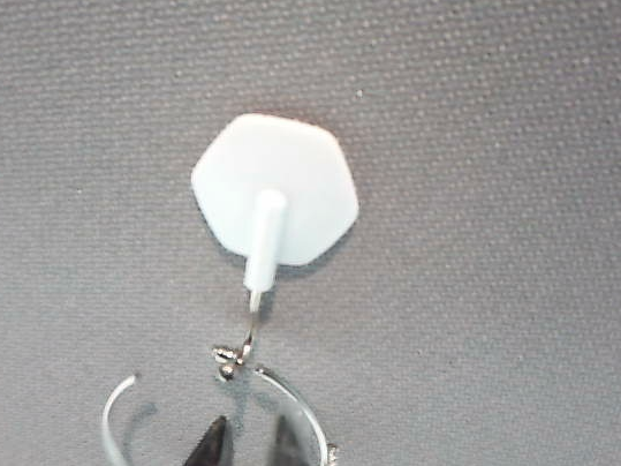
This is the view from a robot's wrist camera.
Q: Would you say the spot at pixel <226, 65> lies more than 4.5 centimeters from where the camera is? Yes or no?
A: yes
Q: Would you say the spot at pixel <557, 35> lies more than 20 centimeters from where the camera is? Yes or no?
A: no
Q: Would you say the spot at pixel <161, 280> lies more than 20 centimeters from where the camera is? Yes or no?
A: no
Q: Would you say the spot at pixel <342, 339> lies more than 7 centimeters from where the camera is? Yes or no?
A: yes
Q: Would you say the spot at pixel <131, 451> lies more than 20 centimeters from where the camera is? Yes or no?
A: no
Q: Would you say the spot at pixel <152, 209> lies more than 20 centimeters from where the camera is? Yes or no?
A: no
